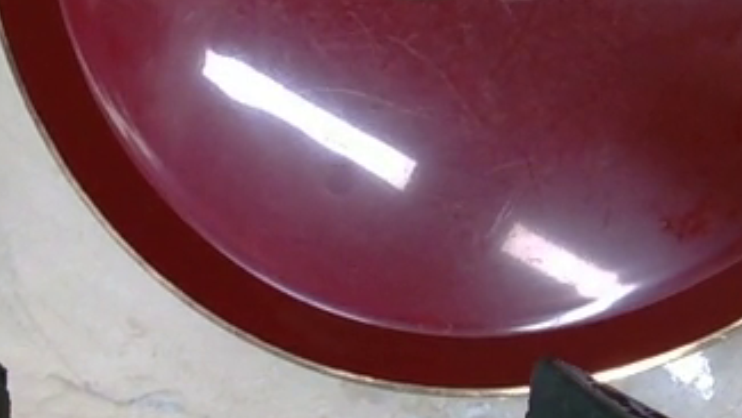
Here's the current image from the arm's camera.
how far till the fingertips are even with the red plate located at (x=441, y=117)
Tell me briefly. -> Looks like 12.7 centimeters.
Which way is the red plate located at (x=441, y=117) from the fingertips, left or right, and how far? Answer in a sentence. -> I'd say 5.2 centimeters right.
